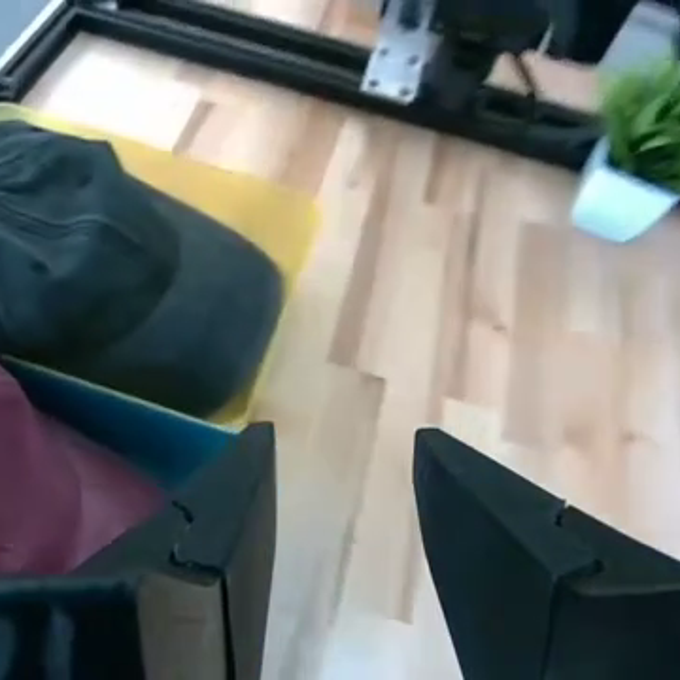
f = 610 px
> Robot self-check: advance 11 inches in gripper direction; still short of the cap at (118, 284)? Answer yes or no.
No.
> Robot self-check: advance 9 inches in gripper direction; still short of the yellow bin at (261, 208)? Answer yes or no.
Yes.
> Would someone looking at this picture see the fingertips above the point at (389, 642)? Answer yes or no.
Yes.
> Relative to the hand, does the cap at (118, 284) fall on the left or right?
Left.
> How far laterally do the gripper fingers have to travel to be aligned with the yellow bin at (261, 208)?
Left 0.041 metres.
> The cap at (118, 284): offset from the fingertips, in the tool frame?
Left 0.104 metres / down 0.022 metres / forward 0.210 metres.
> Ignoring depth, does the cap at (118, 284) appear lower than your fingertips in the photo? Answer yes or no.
No.
